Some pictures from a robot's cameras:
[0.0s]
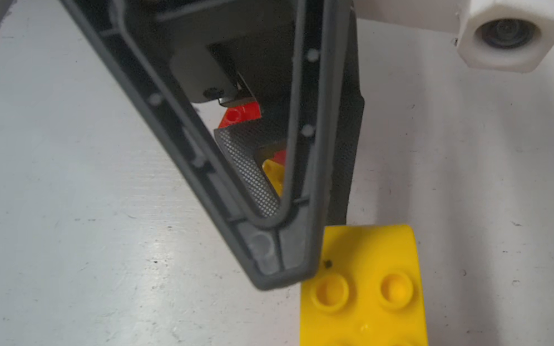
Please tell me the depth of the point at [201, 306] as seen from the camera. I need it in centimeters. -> 19.4 cm
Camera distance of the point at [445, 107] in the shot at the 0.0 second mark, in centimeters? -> 25.0 cm
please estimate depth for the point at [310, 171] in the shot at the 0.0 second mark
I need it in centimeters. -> 8.8 cm
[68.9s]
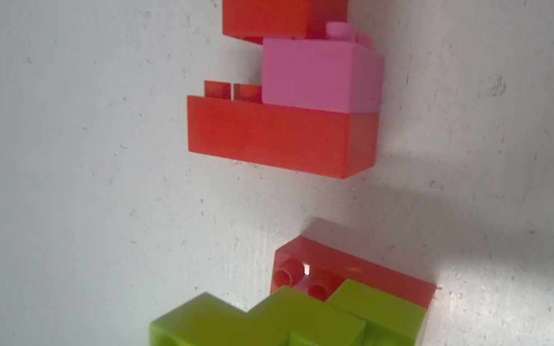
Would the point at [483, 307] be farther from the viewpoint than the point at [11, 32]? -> no
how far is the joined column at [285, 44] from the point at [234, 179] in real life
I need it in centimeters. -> 7.2 cm
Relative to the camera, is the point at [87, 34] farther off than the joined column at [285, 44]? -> yes
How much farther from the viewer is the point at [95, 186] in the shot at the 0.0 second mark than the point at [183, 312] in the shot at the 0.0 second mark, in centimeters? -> 4.0 cm
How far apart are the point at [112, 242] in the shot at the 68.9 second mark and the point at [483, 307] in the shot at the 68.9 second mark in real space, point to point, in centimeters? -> 19.2 cm
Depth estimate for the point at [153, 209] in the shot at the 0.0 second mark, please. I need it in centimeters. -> 22.4 cm
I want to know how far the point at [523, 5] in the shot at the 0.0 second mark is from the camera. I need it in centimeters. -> 10.2 cm
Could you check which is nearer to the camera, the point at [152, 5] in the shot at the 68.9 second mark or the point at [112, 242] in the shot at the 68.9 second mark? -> the point at [152, 5] in the shot at the 68.9 second mark
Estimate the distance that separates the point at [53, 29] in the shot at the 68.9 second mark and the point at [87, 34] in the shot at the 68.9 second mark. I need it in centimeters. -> 2.4 cm
